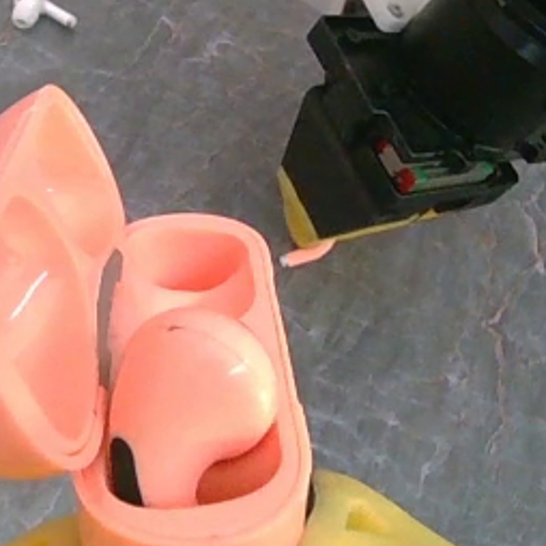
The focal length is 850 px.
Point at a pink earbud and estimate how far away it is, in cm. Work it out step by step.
Position in the image: (192, 405)
Edges: (110, 408), (276, 408)
Apparent size = 276 - 110 = 166 px
Real size ≈ 1.5 cm
Depth = focal length · real size / apparent size = 850 · 1.5 / 166 = 7.7 cm
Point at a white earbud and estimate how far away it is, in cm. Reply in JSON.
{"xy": [29, 3], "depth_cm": 41.3}
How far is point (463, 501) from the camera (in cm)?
31.3
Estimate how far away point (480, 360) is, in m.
0.351
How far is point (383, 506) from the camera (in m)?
0.084
